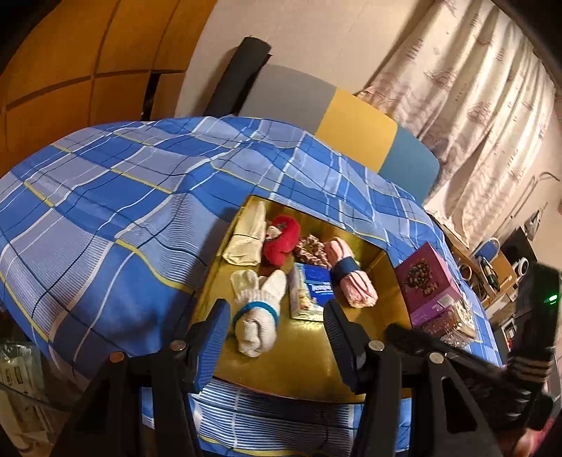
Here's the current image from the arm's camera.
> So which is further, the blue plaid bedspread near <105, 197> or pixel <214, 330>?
Probably the blue plaid bedspread near <105, 197>.
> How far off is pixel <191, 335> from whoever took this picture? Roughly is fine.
Close to 8 cm.
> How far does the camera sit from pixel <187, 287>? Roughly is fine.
23 cm or so.
